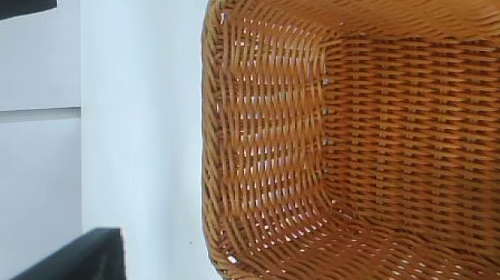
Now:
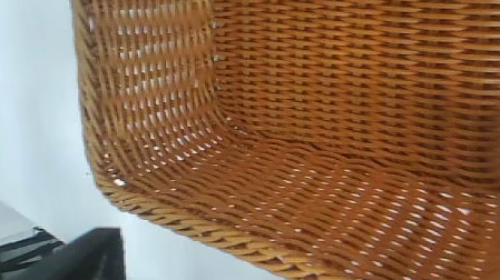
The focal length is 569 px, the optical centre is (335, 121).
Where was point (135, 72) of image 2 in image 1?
[252, 154]
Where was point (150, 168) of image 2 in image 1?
[261, 247]
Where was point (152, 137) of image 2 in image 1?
[263, 216]
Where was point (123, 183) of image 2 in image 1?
[235, 261]
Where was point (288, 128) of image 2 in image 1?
[395, 216]
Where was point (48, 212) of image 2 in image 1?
[153, 275]
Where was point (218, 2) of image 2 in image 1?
[330, 91]
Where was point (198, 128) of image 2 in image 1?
[305, 209]
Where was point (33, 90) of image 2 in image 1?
[150, 158]
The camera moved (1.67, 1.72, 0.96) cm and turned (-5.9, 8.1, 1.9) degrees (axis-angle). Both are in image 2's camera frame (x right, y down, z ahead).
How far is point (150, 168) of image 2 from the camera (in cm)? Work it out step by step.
In image 1: (261, 247)
Lens distortion: small
Without the rotation = (261, 247) rotated by (5.9, -8.1, -1.9) degrees = (182, 193)
Shift in x = 182 - 150 = 32 px
Pixels from centre = 182 - 335 = -153 px
Depth = (focal length · move right - pixels from centre · move ahead) / shift = (569 · 1.67 - (-153) · 0.96) / 32 = (950.23 - (-146.88)) / 32 = 1097.11 / 32 = 34.3 cm
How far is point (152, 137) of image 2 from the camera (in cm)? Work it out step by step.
In image 1: (263, 216)
Lens distortion: small
Without the rotation = (263, 216) rotated by (5.9, -8.1, -1.9) degrees = (183, 162)
Shift in x = 183 - 152 = 31 px
Pixels from centre = 183 - 335 = -152 px
Depth = (focal length · move right - pixels from centre · move ahead) / shift = (569 · 1.67 - (-152) · 0.96) / 31 = (950.23 - (-145.92)) / 31 = 1096.15 / 31 = 35.4 cm
